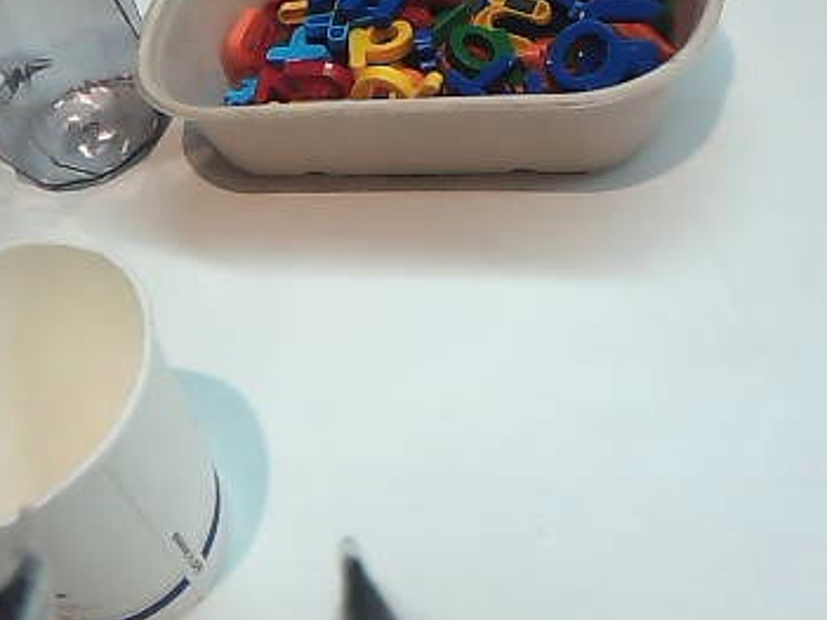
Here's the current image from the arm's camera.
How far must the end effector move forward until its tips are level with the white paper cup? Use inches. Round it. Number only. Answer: 5
